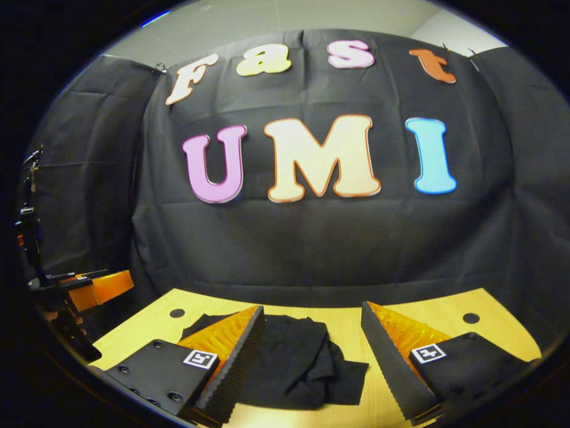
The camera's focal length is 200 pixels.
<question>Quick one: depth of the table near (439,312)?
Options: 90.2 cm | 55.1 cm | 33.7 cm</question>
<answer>33.7 cm</answer>
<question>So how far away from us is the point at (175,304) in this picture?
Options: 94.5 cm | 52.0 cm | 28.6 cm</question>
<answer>52.0 cm</answer>
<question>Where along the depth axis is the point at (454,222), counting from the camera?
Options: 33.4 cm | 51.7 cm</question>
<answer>51.7 cm</answer>
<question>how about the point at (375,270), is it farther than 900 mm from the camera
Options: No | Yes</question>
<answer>No</answer>
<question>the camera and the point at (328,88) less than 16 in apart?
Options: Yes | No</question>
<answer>No</answer>
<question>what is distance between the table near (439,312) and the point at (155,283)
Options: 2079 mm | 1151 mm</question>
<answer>1151 mm</answer>
